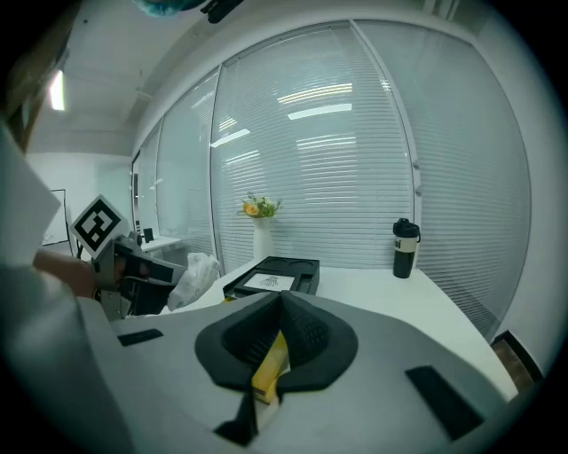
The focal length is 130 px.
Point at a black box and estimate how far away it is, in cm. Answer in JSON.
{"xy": [275, 273], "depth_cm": 37.1}
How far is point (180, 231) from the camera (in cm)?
104.1
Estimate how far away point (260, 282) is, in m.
0.333
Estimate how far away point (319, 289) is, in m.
0.417
